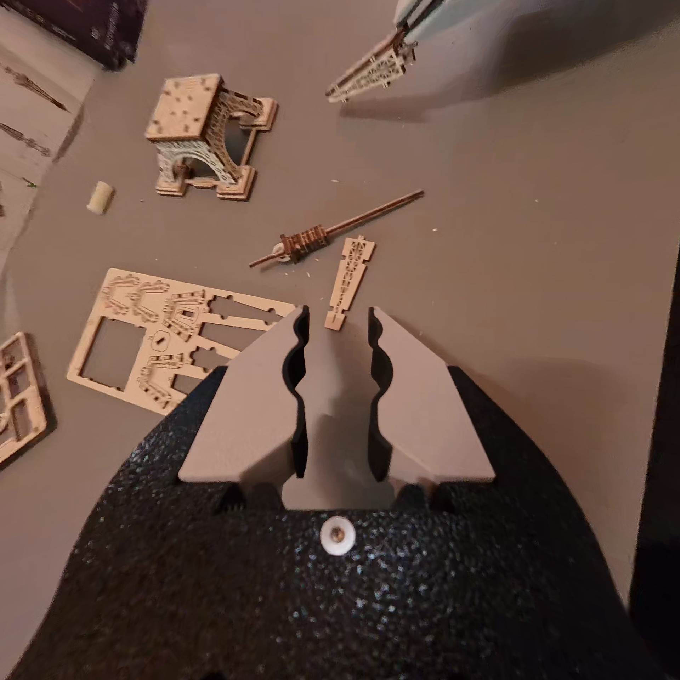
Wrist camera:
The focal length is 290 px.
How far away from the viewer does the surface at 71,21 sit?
24.7 cm.
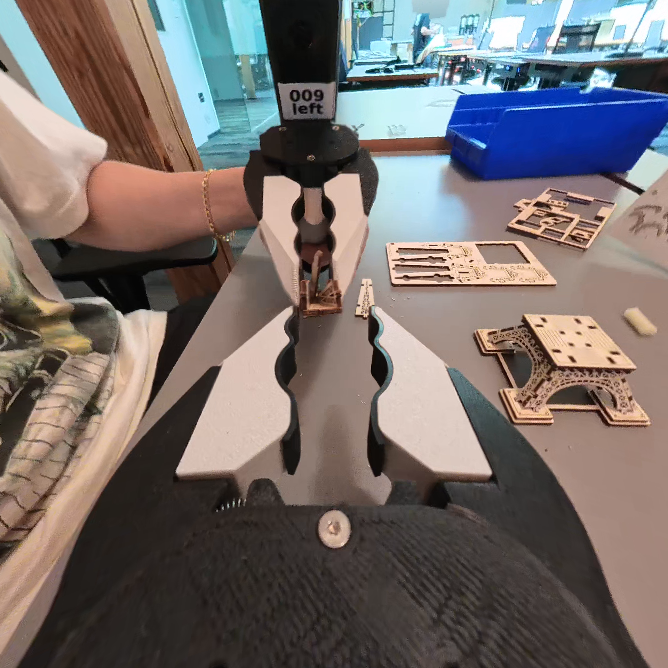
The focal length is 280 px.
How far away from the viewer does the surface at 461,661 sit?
3.7 cm.
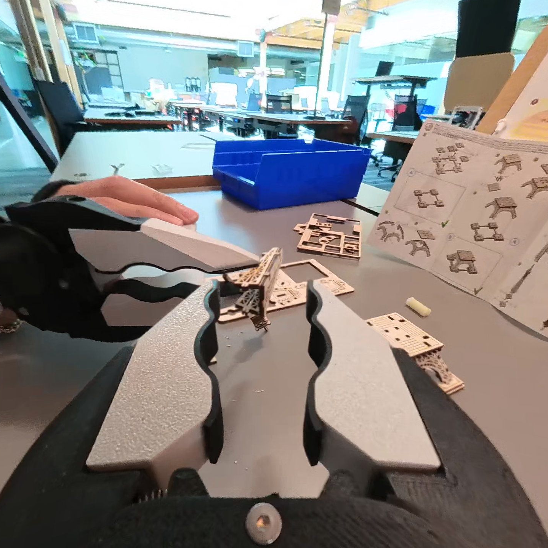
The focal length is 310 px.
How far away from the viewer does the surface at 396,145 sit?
240.2 cm.
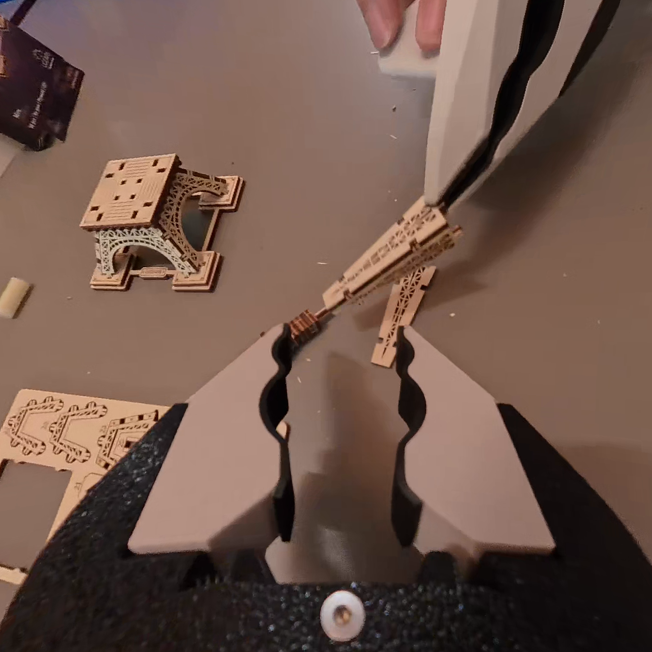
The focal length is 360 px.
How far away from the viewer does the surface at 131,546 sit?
6.0 cm.
